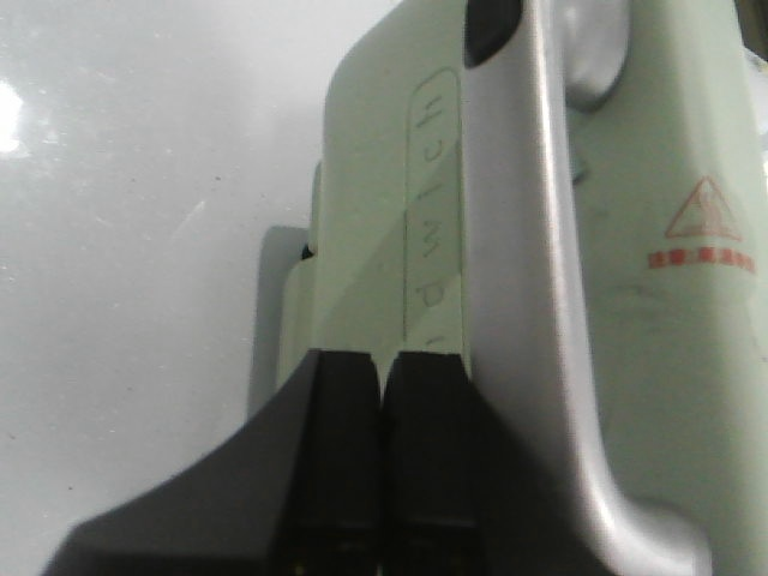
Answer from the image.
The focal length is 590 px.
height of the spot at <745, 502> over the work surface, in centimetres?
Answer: Roughly 24.5 centimeters
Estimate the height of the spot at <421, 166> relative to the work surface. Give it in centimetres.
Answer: Roughly 17.5 centimeters
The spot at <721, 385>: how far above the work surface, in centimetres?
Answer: Roughly 24.4 centimeters
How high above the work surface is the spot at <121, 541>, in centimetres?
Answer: Roughly 23.4 centimeters
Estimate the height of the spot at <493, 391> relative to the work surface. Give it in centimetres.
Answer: Roughly 22.7 centimeters
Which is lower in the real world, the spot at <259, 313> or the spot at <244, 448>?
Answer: The spot at <259, 313>
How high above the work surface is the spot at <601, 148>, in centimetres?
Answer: Roughly 22.8 centimeters
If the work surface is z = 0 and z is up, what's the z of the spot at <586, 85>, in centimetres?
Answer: Roughly 23.1 centimeters
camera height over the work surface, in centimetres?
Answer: Roughly 30.2 centimeters
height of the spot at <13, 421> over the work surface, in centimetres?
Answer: Roughly 0.0 centimeters
